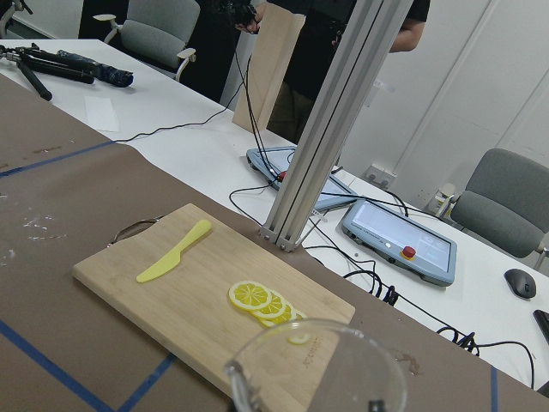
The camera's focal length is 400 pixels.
### Depth-wise, the point at (36,324) or the point at (494,100): which comes first?
The point at (36,324).

### Measure how far the point at (353,34) and the point at (494,100) are from each other.
About 1998 mm.

### Find the distance between the point at (81,342) and the camera.
About 436 mm.

